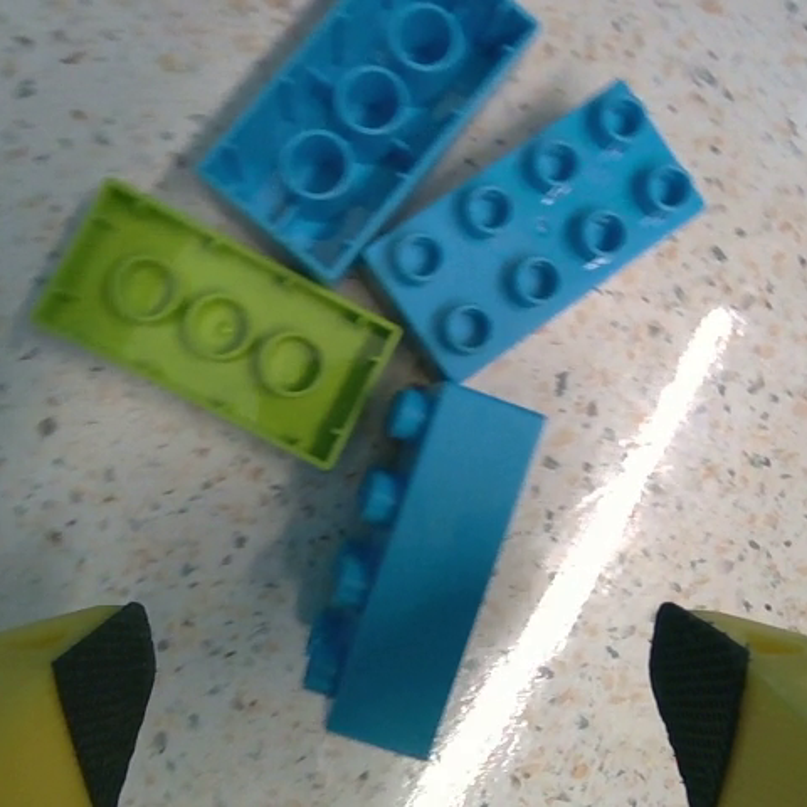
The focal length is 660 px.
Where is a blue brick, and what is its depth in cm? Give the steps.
Position in the image: (437, 555)
Edge pixels: (355, 738), (475, 390)
Size in the image = sqrt((475 - 355)^2 + (738 - 390)^2) = 368 px
Actual size ≈ 6.3 cm
Depth = focal length * actual size / size in the image = 660 * 6.3 / 368 = 11.3 cm
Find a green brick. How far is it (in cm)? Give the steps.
Position in the image: (217, 318)
Edge pixels: (70, 248), (365, 402)
Size in the image = sqrt((365 - 70)^2 + (402 - 248)^2) = 333 px
Actual size ≈ 6.4 cm
Depth = focal length * actual size / size in the image = 660 * 6.4 / 333 = 12.7 cm
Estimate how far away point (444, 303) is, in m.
0.125
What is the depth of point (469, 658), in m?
0.143
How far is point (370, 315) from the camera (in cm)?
12.8
